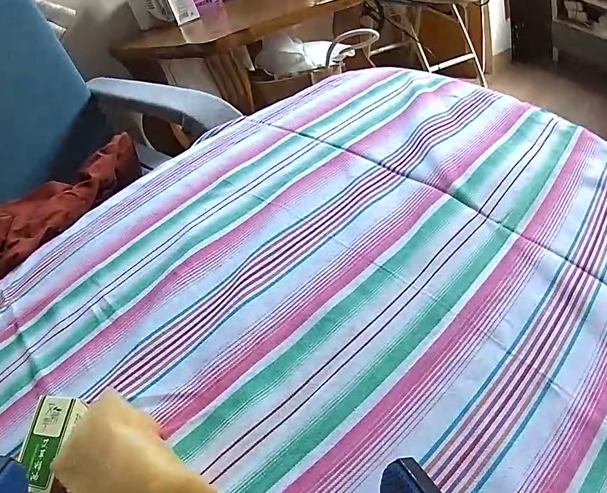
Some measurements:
What's the additional depth of the point at (79, 190) compared with the point at (130, 478)? (in m)
Answer:
0.353
Find how much deeper the point at (249, 245) is than the point at (267, 483) in this image. (in m)
Answer:
0.132
Estimate how far from the lens the point at (240, 391) is. (in m)
Answer:
0.229
what is distance of the point at (440, 105) to the camera
(in m)
Answer:
0.450
